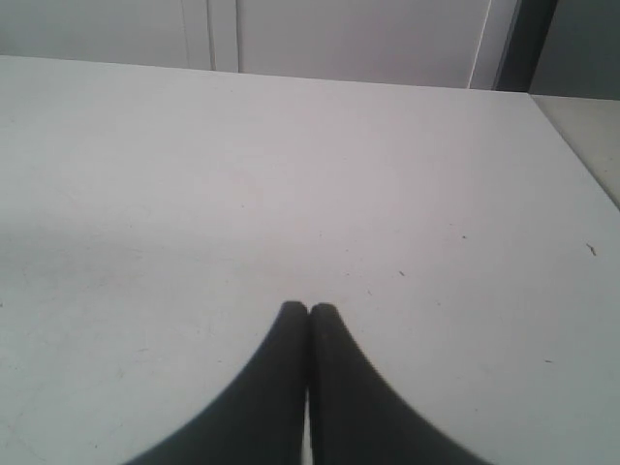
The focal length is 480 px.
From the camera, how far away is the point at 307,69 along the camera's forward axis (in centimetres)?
87.6

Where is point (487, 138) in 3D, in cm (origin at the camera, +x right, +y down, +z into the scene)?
(21.6, -8.9, 58.0)

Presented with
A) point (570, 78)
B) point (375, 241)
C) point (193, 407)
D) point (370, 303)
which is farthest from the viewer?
point (570, 78)

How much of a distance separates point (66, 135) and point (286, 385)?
54.3 cm

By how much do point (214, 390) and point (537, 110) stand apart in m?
0.575

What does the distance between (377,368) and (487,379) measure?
2.73 inches

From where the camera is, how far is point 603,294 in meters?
0.370

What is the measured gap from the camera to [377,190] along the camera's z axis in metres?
0.475

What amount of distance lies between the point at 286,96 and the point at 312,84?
0.058m

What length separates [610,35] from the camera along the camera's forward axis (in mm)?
729

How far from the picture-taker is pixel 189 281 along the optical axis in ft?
1.186

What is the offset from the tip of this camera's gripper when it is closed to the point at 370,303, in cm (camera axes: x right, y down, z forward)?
(4.6, 3.6, 23.1)

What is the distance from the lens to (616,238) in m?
0.429

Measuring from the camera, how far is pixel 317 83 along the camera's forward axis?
2.298ft

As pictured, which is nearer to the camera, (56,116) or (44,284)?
(44,284)

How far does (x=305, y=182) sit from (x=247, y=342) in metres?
0.204

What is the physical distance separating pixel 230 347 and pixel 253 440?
0.861 feet

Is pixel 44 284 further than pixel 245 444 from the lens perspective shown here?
Yes

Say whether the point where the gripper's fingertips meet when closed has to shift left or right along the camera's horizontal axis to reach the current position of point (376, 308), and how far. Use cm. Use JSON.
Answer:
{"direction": "right", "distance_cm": 5.0}

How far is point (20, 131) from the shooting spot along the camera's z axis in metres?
0.539

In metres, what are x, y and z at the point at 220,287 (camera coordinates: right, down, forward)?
(-0.066, 0.057, 0.358)

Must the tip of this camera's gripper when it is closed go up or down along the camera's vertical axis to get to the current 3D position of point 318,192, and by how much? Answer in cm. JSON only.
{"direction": "up", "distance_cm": 5.1}

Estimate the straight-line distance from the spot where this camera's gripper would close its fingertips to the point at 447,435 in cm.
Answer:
19.5

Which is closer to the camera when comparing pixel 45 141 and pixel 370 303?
pixel 370 303

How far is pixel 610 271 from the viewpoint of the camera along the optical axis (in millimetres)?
393

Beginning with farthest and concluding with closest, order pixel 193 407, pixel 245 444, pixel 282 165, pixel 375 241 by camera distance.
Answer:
1. pixel 282 165
2. pixel 375 241
3. pixel 193 407
4. pixel 245 444

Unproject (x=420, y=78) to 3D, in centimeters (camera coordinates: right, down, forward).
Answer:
(20.5, -24.3, 87.7)
